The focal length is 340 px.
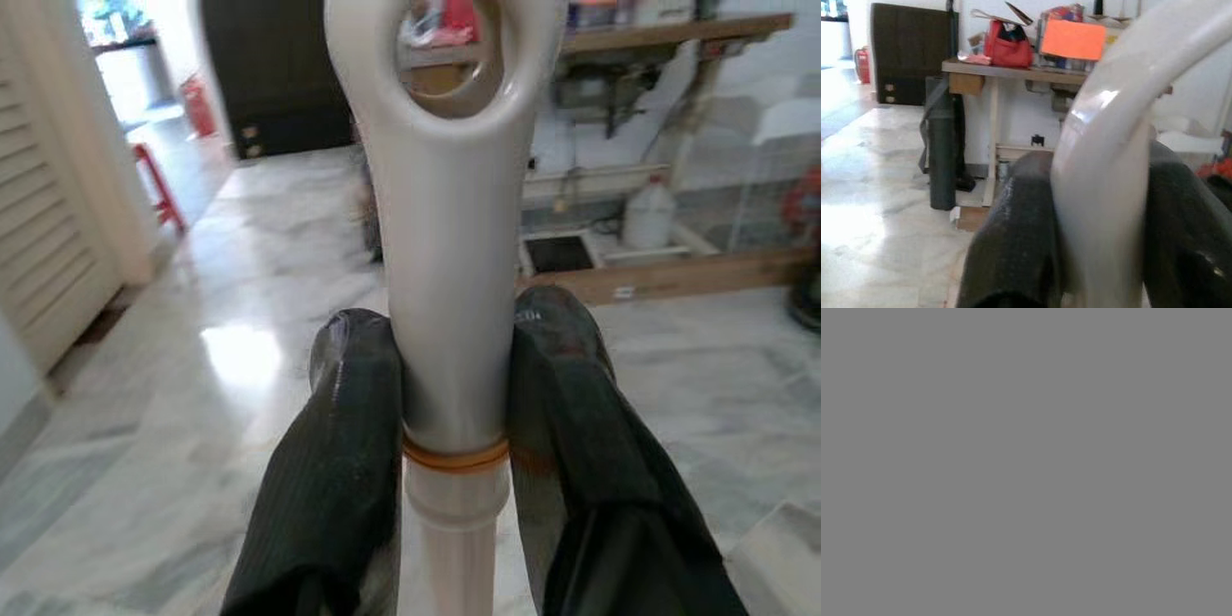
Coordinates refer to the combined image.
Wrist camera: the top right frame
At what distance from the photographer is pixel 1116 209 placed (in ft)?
0.21

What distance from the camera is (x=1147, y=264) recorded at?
0.223 ft

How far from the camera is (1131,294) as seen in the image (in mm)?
73

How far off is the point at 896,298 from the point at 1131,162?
1.20 metres

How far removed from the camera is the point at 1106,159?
60 mm

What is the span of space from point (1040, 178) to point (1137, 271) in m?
0.03

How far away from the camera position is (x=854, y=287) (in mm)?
1115

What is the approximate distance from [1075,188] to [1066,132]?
0.01m

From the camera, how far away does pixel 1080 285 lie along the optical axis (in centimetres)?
7.2

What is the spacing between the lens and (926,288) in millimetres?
1133

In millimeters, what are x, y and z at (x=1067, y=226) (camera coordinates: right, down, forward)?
(8, 15, 67)

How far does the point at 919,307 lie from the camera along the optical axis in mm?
1057

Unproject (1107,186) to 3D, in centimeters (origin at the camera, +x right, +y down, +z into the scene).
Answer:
(1.5, 0.6, 6.1)

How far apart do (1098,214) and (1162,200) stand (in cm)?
1.3

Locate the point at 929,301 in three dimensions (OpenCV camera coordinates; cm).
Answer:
(-31.1, 47.1, 108.4)

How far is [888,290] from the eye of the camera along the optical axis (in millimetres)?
1114

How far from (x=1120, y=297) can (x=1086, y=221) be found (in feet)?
0.07
